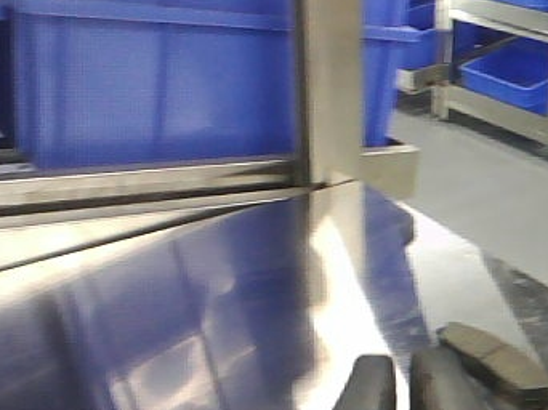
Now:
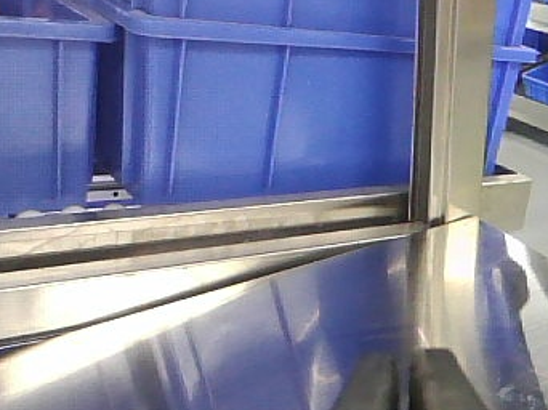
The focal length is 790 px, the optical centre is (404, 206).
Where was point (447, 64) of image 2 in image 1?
[320, 39]
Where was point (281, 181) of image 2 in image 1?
[174, 149]
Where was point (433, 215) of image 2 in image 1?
[316, 179]
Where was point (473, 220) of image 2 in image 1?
[356, 184]
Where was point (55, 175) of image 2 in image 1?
out of view
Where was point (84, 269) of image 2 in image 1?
out of view
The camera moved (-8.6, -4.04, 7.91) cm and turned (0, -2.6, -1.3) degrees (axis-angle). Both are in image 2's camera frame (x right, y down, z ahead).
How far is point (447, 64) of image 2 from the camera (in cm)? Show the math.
Match in image 1: (320, 39)
Lens distortion: small
Without the rotation = (320, 39) rotated by (0, 2.6, 1.3) degrees = (360, 38)
Shift in x = 360 - 447 = -87 px
Pixels from centre = 360 - 404 = -44 px
Depth = (focal length * move right - pixels from centre * move ahead) / shift = (790 * (-8.6) - (-44) * 7.91) / (-87) = (-6794 - (-348.04)) / (-87) = -6445.96 / (-87) = 74.1 cm
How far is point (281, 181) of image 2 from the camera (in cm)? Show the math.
Match in image 1: (174, 149)
Lens distortion: small
Without the rotation = (174, 149) rotated by (0, 2.6, 1.3) degrees = (214, 145)
Shift in x = 214 - 281 = -67 px
Pixels from centre = 214 - 404 = -190 px
Depth = (focal length * move right - pixels from centre * move ahead) / shift = (790 * (-8.6) - (-190) * 7.91) / (-67) = (-6794 - (-1502.9)) / (-67) = -5291.1 / (-67) = 79.0 cm
